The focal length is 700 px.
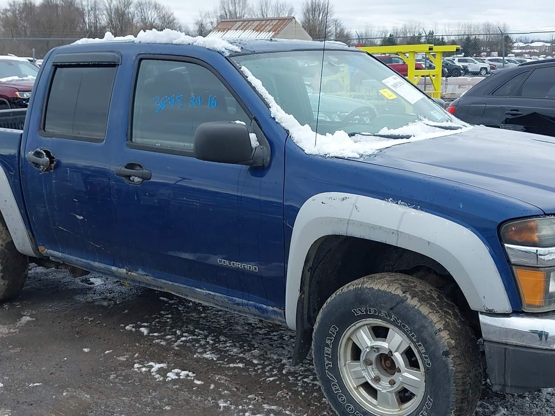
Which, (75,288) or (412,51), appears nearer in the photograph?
(75,288)

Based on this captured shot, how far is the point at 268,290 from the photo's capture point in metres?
3.61

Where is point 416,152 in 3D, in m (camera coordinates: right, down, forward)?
(0.68, -0.27, 3.44)

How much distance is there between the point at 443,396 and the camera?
9.76 feet

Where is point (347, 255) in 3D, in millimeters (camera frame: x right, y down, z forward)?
(352, 241, 3533)

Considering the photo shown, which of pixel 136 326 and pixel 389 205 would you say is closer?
pixel 389 205

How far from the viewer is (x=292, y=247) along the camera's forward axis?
3.39 meters

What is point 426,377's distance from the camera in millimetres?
3028

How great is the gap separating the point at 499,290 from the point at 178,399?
1885 mm

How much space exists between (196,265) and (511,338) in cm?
177

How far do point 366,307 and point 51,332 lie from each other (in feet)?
8.53

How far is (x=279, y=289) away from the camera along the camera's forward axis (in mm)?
3561

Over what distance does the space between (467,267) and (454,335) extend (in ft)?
1.06

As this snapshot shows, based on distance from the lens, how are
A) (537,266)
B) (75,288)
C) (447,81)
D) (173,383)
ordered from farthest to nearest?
1. (447,81)
2. (75,288)
3. (173,383)
4. (537,266)

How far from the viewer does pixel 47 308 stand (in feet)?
17.4

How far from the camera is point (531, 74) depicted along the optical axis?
8746 millimetres

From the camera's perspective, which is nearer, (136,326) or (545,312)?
(545,312)

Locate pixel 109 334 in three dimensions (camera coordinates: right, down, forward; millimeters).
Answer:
(-1145, 860, 4761)

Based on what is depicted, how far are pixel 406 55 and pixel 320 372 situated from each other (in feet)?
79.2

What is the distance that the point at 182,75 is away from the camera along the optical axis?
13.1ft

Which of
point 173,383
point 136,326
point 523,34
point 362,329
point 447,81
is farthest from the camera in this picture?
point 447,81

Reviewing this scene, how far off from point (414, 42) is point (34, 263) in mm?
22267

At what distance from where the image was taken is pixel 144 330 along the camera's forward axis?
4.80 metres
